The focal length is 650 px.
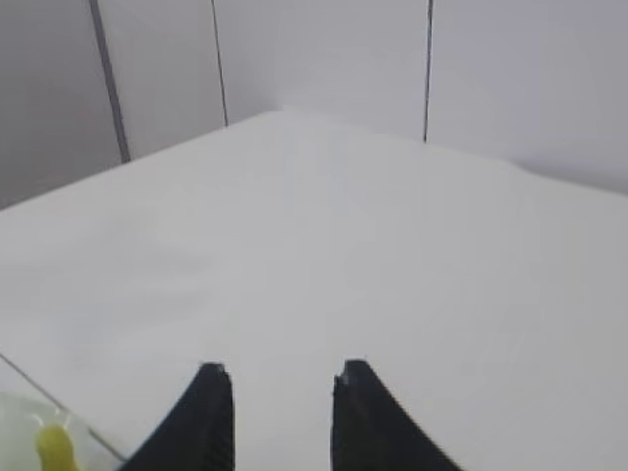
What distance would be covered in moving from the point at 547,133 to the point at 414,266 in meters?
0.292

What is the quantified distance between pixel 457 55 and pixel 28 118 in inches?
34.36

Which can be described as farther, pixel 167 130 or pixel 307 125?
pixel 167 130

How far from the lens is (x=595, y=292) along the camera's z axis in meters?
0.574

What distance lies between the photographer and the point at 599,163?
76.6 cm

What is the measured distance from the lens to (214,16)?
3.578ft

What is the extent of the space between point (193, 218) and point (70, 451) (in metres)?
0.447

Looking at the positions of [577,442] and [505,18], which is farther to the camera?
[505,18]

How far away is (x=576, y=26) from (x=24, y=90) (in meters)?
1.003

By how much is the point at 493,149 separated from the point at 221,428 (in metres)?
0.803

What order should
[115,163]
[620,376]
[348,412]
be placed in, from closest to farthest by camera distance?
[348,412]
[620,376]
[115,163]

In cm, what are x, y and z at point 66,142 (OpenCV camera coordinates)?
(-51.5, -19.3, 135.1)

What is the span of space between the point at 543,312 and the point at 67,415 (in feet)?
1.230

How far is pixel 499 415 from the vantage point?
447 millimetres

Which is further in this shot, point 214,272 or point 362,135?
point 362,135

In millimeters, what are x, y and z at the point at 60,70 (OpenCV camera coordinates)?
(-502, -327, 1292)

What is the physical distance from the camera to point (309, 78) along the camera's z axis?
3.307 ft

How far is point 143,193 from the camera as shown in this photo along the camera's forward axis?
0.796 metres

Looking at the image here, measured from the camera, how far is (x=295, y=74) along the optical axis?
1.024 metres

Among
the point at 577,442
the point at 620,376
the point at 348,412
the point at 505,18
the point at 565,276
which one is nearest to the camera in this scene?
the point at 348,412

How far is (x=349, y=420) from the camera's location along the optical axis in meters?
0.096

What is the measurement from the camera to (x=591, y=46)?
724mm

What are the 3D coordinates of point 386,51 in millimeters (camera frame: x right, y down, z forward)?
(98, -249, 900)
